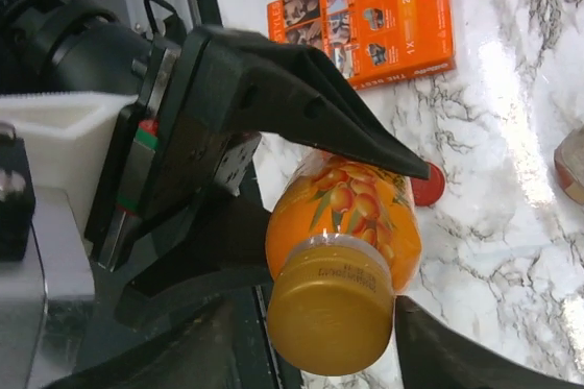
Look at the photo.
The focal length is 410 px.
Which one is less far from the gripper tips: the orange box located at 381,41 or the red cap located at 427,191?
The red cap.

